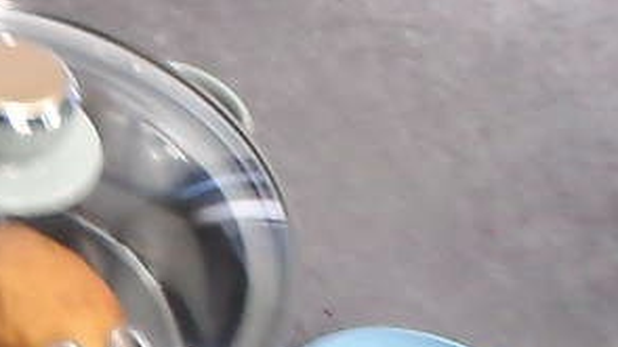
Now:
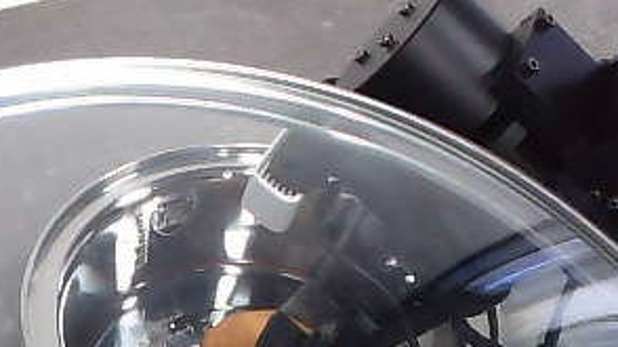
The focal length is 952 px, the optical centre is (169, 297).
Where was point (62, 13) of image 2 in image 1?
out of view
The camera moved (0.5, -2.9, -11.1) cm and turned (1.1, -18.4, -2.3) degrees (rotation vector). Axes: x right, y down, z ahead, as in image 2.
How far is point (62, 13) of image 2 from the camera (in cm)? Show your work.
Same point in image 1: out of view, so can't triangulate
Estimated depth ≈ 86.3 cm
